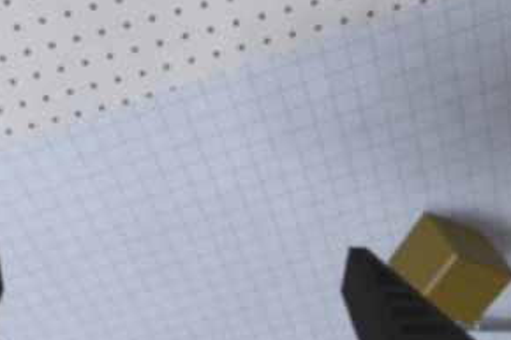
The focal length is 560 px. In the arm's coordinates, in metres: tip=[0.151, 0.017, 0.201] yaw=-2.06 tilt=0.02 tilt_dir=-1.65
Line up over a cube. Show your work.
Cube: pixel (451, 266)
Where the gripper would land: (169, 74)
Error right in the image ≈ 0.118 m
Error up in the image ≈ -0.072 m
Image right, in the arm's axes = (cos(yaw), sin(yaw)) = (cos(-2.06), sin(-2.06)) = (-0.470, -0.883)
Image up, in the arm's axes = (-sin(yaw), cos(yaw)) = (0.883, -0.470)
Move = error right × image right + error up × image up = 0.118 × (-0.470, -0.883) + (-0.072) × (0.883, -0.470) = (-0.119, -0.070) m
Target = tip + move = (0.151, 0.017) + (-0.119, -0.070) = (0.032, -0.053) m
Distance to move = √((-0.119)² + (-0.070)²) = 0.138 m
Lined up to begin with (within 0.02 m)? 0.138 ≥ 0.02, so no
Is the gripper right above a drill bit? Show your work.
Drill bit: pixel (503, 325)
Where the gripper would land: (169, 74)
Error right in the image ≈ 0.172 m
Error up in the image ≈ -0.133 m
Image right, in the arm's axes = (cos(yaw), sin(yaw)) = (cos(-2.06), sin(-2.06)) = (-0.470, -0.883)
Image up, in the arm's axes = (-sin(yaw), cos(yaw)) = (0.883, -0.470)
Move = error right × image right + error up × image up = 0.172 × (-0.470, -0.883) + (-0.133) × (0.883, -0.470) = (-0.198, -0.089) m
Target = tip + move = (0.151, 0.017) + (-0.198, -0.089) = (-0.047, -0.072) m
Distance to move = √((-0.198)² + (-0.089)²) = 0.217 m
Lined up (within 0.02 m)? 0.217 ≥ 0.02, so no
